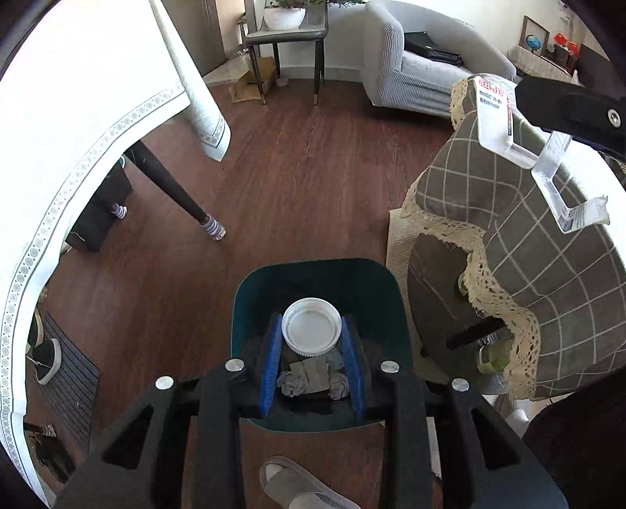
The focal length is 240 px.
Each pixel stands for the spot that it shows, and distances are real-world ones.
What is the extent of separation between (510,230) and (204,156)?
3.575 ft

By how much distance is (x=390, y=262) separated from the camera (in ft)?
2.056

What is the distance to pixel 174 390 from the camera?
0.061 metres

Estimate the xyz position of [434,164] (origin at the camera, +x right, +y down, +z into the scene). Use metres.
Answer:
(0.157, -0.121, 0.260)

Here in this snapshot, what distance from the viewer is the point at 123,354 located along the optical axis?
1.705ft

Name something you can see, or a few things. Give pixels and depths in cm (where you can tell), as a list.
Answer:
- grey checked cloth (548, 274)
- slipper (297, 486)
- dark leg (168, 188): 46.5 cm
- dark teal trash bin (250, 298): 34.7 cm
- white plastic lid (311, 332): 11.7 cm
- package (497, 114)

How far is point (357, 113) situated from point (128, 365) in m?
1.416

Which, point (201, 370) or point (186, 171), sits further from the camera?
point (186, 171)

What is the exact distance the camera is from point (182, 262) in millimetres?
665

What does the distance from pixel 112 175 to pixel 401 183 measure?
3.744ft

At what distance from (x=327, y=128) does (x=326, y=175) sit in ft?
1.104

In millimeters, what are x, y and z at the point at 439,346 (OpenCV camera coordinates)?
(256, 172, 408)

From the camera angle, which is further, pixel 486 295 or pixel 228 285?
pixel 228 285

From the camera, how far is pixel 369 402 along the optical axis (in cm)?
6.4

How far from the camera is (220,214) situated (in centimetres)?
74.8

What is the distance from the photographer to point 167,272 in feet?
2.133

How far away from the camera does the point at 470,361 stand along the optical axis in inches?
15.18

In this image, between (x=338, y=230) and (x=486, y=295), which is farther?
(x=338, y=230)
